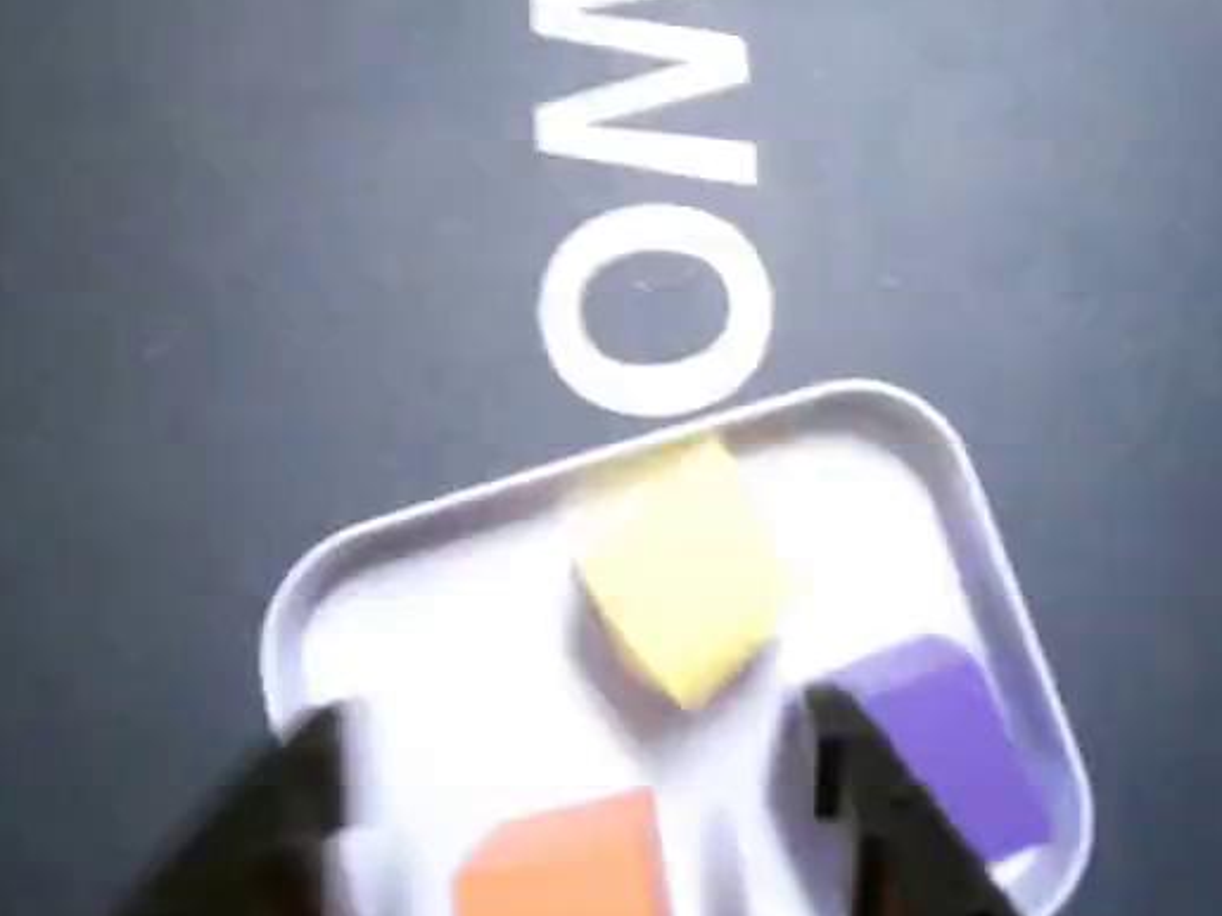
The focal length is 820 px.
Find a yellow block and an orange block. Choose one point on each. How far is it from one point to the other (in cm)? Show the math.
Yellow block: pixel (682, 570), depth ≈ 11.8 cm
Orange block: pixel (561, 872), depth ≈ 10.1 cm
Difference in the image plane ≈ 3.6 cm
Depth difference = 11.8 - 10.1 = 1.7 cm
Distance = √(difference in the image plane² + depth difference²) = √(3.6² + 1.7²) = 4.0 cm
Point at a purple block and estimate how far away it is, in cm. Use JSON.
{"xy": [959, 736], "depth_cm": 11.6}
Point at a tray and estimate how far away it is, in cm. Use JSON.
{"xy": [981, 518], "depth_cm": 13.3}
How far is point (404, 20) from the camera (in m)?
0.154
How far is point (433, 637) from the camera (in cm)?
13.3
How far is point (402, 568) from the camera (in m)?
0.134
